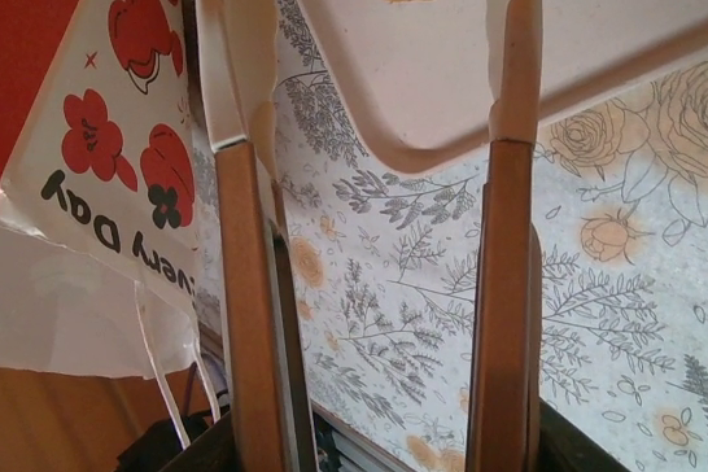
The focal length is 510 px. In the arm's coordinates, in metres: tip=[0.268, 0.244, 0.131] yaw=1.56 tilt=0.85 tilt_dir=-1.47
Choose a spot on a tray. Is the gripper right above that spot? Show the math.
Tray: pixel (637, 3)
Going straight down, the gripper lands at: (665, 216)
Gap right in the image ≈ -0.022 m
Gap up in the image ≈ 0.062 m
Image right, in the arm's axes = (cos(yaw), sin(yaw)) = (cos(1.56), sin(1.56)) = (0.011, 1.000)
Image up, in the arm's axes = (-sin(yaw), cos(yaw)) = (-1.000, 0.011)
Move = gap right × image right + gap up × image up = -0.022 × (0.011, 1.000) + 0.062 × (-1.000, 0.011) = (-0.062, -0.021) m
Target = tip + move = (0.268, 0.244) + (-0.062, -0.021) = (0.206, 0.223) m
Distance to move = √((-0.062)² + (-0.021)²) = 0.065 m
Lined up (within 0.02 m)? 0.065 ≥ 0.02, so no
